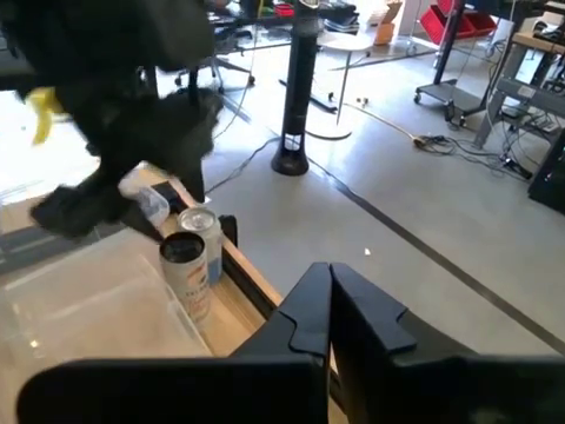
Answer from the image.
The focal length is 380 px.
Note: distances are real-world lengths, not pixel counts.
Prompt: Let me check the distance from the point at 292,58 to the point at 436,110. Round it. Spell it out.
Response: One hundred eighty-four centimetres

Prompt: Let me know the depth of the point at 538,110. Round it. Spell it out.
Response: Two hundred sixty-four centimetres

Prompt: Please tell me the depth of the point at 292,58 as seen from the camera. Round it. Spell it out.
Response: Two hundred eight centimetres

